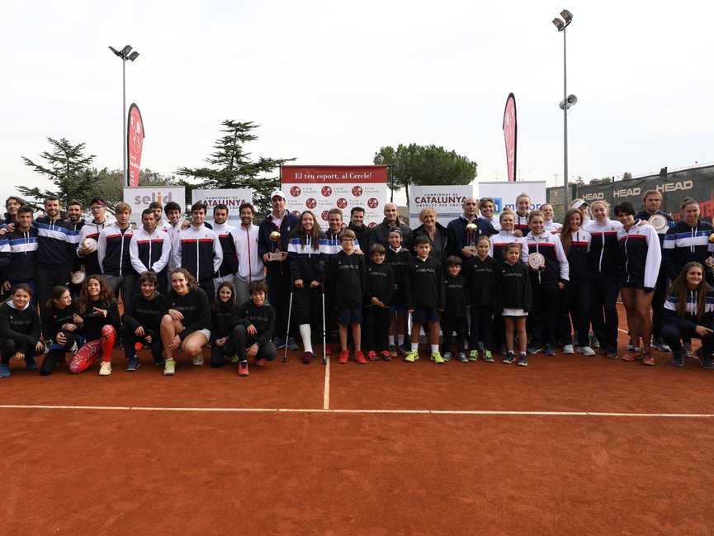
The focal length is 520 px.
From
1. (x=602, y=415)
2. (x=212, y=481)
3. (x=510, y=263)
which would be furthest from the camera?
(x=510, y=263)

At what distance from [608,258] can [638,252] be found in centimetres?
38

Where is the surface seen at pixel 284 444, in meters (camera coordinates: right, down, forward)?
(-0.55, 1.33, 3.88)

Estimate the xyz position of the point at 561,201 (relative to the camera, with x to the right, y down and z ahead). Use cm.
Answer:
(874, -284, 2283)

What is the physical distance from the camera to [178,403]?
4.81 meters

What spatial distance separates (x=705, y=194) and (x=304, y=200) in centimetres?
1075

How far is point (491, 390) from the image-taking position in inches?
215

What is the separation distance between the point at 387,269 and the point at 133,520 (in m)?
4.53

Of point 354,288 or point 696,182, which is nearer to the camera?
point 354,288

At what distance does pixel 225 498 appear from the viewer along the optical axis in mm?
3071

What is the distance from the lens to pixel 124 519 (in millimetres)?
2820

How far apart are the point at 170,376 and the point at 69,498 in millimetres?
2835

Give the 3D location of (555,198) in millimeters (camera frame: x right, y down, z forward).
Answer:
(8288, -2921, 22365)

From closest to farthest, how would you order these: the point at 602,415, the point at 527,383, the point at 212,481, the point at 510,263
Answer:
1. the point at 212,481
2. the point at 602,415
3. the point at 527,383
4. the point at 510,263

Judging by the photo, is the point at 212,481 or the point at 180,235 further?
the point at 180,235

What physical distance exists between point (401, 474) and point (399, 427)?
33.6 inches

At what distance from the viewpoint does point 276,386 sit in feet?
17.8

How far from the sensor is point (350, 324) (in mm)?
7149

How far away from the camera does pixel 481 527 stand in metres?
2.86

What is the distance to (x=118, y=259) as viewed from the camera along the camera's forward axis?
6.93 metres

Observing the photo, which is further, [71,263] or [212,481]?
[71,263]

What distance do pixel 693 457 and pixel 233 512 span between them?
10.7ft

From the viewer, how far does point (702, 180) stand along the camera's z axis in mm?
14365
